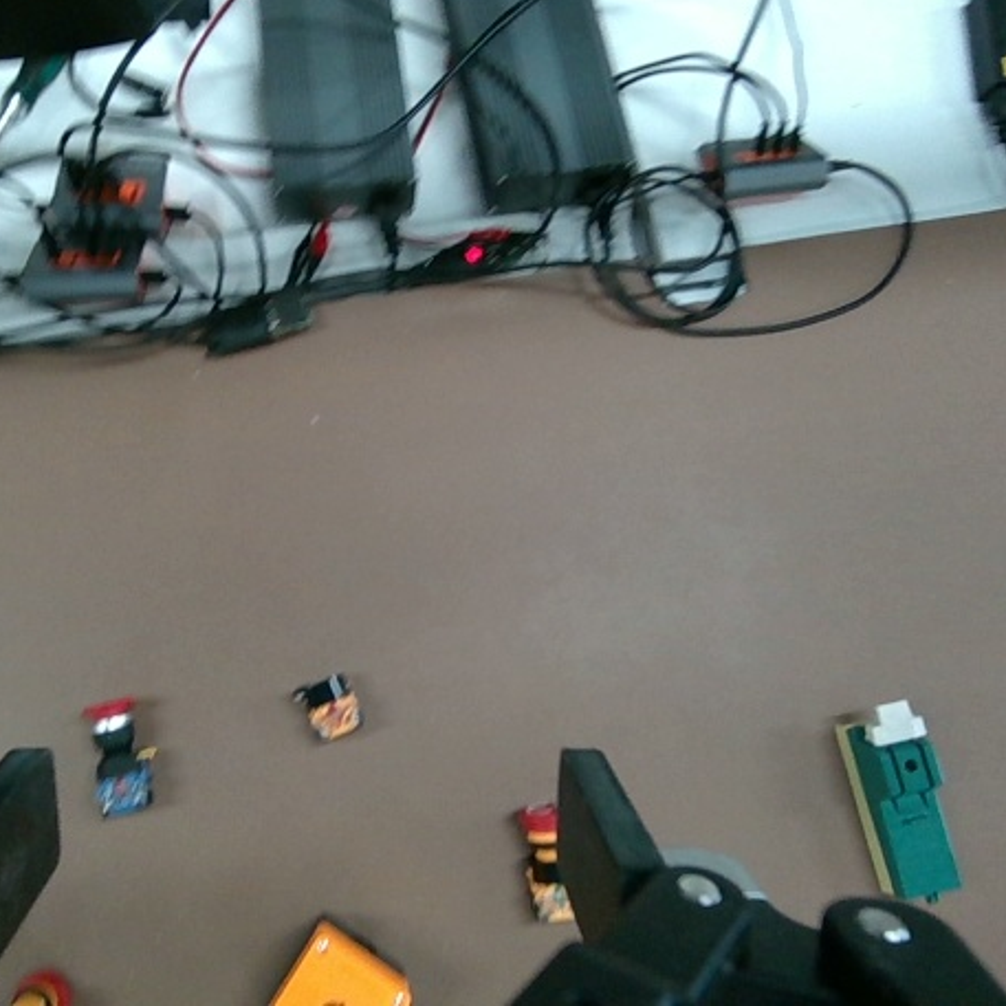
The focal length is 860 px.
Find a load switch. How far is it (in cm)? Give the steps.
Position in the image: (905, 806)
Endpoints: (876, 710), (931, 901)
Size in the image = sqrt((931 - 876)^2 + (901 - 710)^2) = 199 px
Physical size ≈ 13.5 cm
Depth = focal length * physical size / size in the image = 860 * 13.5 / 199 = 58.3 cm
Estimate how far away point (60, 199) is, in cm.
68.7
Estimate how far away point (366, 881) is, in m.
0.611
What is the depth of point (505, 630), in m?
0.656
